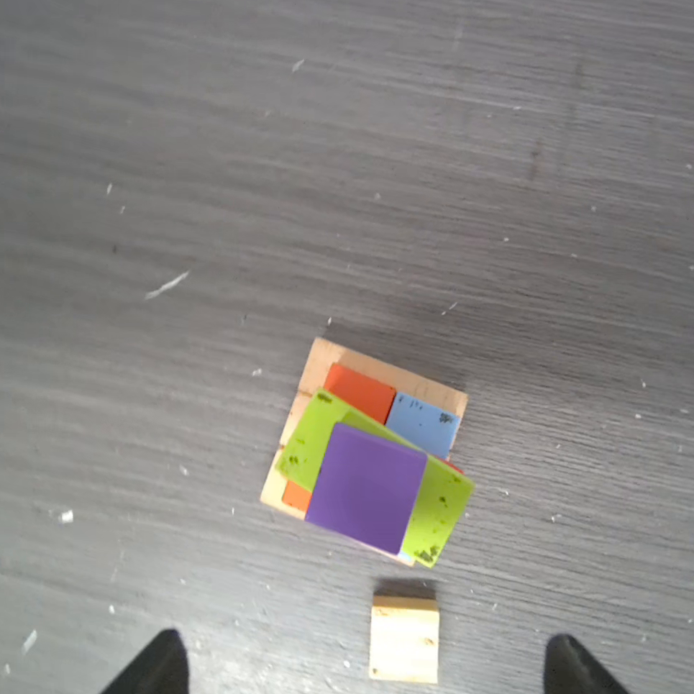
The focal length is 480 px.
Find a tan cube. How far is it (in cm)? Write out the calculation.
Pixel: (403, 618)
Endpoints: (371, 638), (438, 641)
Size in pixels = √((438 − 371)² + (641 − 638)²) = 67 px
Physical size ≈ 3.0 cm
Distance from the camera = focal length × physical size ÷ size in pixels = 480 × 3.0 ÷ 67 = 21.5 cm
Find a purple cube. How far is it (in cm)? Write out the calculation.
Pixel: (374, 472)
Endpoints: (319, 473), (413, 504)
Size in pixels = √((413 − 319)² + (504 − 473)²) = 99 px
Physical size ≈ 2.9 cm
Distance from the camera = focal length × physical size ÷ size in pixels = 480 × 2.9 ÷ 99 = 14.1 cm
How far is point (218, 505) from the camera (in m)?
0.235
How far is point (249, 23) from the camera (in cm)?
25.0
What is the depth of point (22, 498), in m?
0.239
